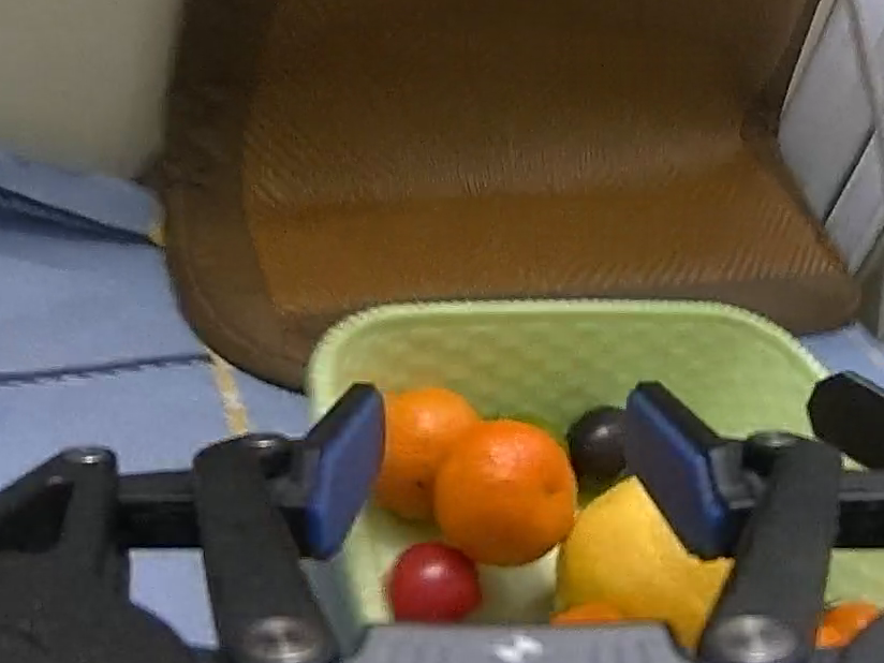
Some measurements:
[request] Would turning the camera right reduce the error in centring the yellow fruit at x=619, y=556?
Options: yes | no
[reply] yes
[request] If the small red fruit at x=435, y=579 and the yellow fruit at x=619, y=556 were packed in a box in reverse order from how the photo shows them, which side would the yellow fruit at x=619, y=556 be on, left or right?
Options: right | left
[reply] left
